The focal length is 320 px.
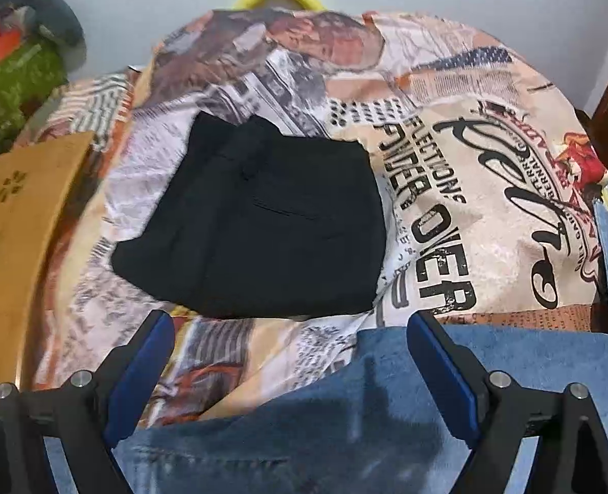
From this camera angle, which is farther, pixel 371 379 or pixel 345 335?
pixel 345 335

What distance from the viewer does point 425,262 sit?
23.4 cm

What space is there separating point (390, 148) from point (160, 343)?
1.224ft

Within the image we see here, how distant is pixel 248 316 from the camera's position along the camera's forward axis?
0.28 meters

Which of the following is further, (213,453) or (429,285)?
(429,285)

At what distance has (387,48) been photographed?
1.458 feet

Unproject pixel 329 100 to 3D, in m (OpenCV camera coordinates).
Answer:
(0.039, -0.211, 0.419)

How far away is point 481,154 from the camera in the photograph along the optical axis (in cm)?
28.8

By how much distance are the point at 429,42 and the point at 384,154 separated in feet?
0.86

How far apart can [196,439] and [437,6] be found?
1.55m

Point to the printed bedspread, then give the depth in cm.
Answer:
[468, 165], 28.6 cm

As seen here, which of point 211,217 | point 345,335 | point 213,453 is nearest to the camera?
point 213,453

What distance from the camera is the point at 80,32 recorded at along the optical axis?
835mm

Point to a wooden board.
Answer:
[8, 232]

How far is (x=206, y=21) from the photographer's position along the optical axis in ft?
1.44

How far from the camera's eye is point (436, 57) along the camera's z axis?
0.42m

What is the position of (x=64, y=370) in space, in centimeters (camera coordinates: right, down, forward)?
(-21.3, 11.6, 20.5)

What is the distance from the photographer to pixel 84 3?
0.74 metres

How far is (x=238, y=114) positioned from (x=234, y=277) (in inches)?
9.50
